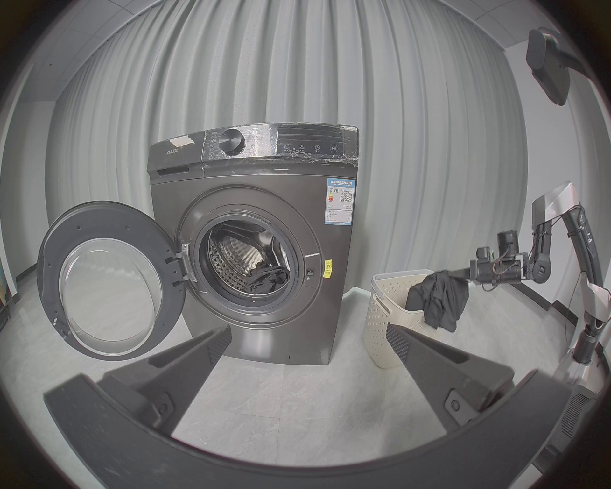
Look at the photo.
The actual distance between the spot at pixel x=280, y=97 and the spot at pixel x=240, y=379 is close to 1349 millimeters.
From the basket at x=384, y=318 to the garment at x=439, y=298 it is 209 millimeters.
The range from the camera to the spot at pixel x=280, y=97 is 704 millimeters.
